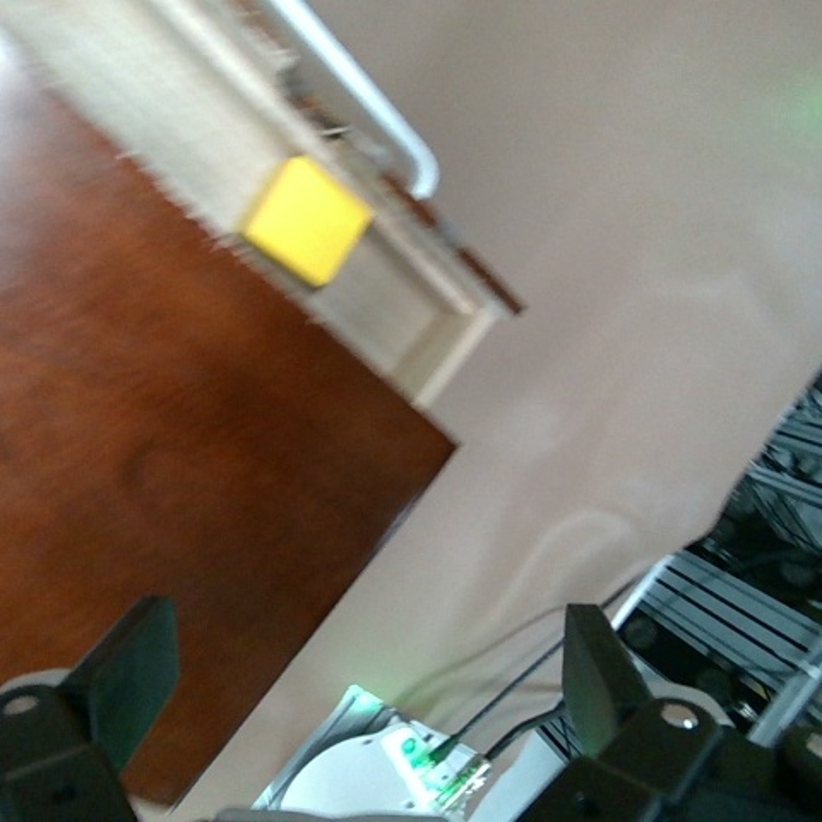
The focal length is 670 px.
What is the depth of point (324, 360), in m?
0.330
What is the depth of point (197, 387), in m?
0.308
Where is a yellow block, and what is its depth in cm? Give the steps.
Pixel: (305, 221)
Opposite edges: (266, 191), (350, 249)
Size in the image = sqrt((350 - 266)**2 + (249 - 191)**2) = 102 px
Physical size ~ 5.5 cm
Distance from the camera = focal length * physical size / size in the image = 670 * 5.5 / 102 = 36.1 cm
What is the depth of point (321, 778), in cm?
63.7
